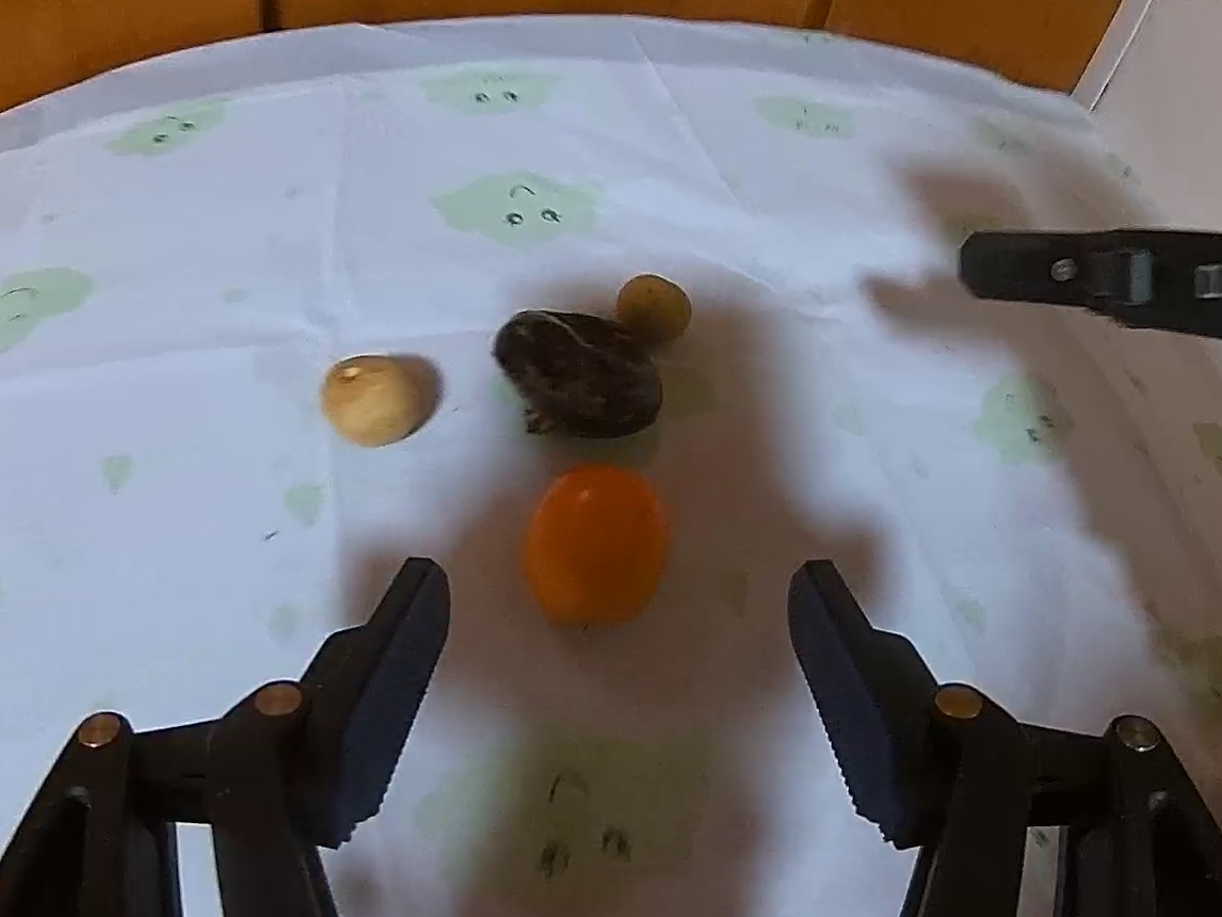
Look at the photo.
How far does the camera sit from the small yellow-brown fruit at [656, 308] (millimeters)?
211
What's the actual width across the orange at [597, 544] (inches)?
1.3
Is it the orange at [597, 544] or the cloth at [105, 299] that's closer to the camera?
orange
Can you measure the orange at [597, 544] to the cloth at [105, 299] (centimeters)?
20.1
